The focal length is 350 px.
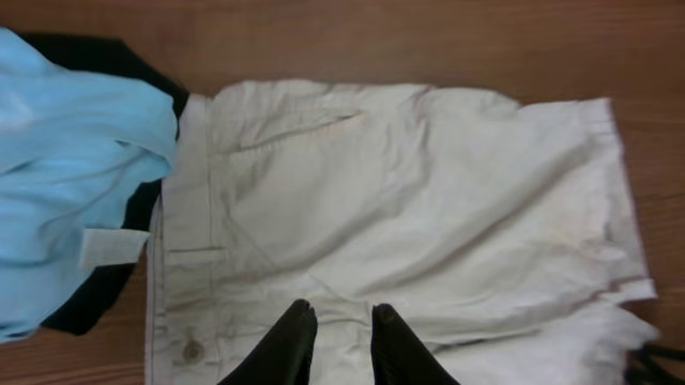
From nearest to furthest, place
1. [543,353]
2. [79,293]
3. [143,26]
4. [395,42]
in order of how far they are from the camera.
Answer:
[79,293]
[143,26]
[395,42]
[543,353]

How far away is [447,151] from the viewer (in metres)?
0.382

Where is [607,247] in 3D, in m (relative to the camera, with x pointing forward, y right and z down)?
(0.425, 0.326, 0.067)

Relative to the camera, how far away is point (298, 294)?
34.8cm

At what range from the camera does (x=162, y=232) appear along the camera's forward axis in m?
0.322

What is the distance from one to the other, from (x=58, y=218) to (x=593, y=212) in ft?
1.718

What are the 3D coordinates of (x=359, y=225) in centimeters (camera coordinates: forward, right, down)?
(36.1, 1.6, 3.3)

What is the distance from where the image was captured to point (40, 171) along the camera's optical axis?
193 millimetres

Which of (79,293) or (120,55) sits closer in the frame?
(120,55)

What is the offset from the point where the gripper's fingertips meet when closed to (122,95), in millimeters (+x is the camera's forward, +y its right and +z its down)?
(116, -135, -94)

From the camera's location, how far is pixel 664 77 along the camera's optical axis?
44.4cm

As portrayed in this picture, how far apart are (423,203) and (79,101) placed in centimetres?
30.4

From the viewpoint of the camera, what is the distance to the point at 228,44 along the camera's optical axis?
1.100ft

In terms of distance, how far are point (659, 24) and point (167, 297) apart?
2.174 ft

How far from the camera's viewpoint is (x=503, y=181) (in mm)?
396

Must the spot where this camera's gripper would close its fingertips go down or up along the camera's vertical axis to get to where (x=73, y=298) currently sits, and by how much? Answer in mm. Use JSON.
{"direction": "down", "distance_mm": 49}

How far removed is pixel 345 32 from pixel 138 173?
240 millimetres

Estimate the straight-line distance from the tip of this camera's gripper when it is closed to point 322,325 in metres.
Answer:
0.277

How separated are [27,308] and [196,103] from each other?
0.667ft

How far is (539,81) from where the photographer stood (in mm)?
407

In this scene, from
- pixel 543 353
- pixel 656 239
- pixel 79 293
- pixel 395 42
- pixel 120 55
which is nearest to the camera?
pixel 120 55

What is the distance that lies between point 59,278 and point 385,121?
30.2 cm

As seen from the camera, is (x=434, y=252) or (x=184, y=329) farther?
(x=434, y=252)

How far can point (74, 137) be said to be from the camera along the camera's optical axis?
0.643ft

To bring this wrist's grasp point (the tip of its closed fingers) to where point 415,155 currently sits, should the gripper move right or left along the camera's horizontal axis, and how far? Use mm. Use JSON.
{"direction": "right", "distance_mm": 78}

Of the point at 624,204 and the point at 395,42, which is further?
the point at 624,204

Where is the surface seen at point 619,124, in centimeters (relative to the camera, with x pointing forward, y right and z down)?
(43.0, 34.4, -8.6)
